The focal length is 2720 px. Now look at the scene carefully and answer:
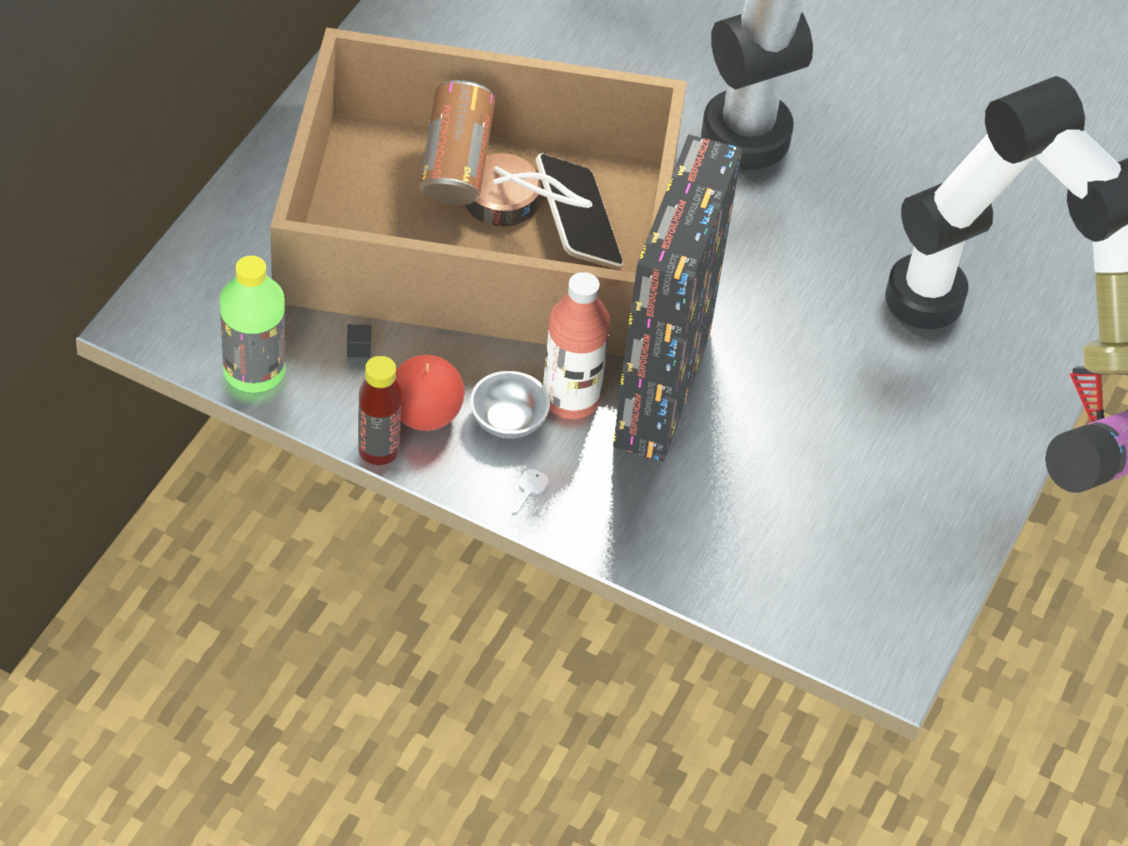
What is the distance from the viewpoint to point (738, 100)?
9.899ft

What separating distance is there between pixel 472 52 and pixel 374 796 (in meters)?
0.981

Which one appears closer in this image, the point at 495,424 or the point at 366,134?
the point at 495,424

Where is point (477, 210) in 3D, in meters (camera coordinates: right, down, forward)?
(-0.095, -0.232, 2.974)

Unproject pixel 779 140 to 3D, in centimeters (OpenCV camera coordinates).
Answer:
(24.2, -31.6, 305.2)

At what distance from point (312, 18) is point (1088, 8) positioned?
3.225 feet

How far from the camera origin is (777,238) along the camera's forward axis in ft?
9.869

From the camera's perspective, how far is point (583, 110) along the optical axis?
3.018 m

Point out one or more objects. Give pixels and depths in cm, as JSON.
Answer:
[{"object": "key", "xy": [531, 486], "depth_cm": 277.1}, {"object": "can", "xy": [457, 142], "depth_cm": 292.2}]

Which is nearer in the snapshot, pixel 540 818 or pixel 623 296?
pixel 623 296

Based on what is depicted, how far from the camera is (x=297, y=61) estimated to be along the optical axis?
3521 millimetres

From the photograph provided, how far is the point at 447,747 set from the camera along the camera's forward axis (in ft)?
11.348

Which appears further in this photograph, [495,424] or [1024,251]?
[1024,251]

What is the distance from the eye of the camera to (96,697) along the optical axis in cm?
346.9

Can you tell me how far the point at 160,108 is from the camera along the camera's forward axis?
319.5cm

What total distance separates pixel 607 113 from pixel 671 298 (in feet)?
1.531

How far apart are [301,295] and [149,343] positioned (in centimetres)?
16.7

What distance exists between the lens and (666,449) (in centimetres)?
279.8
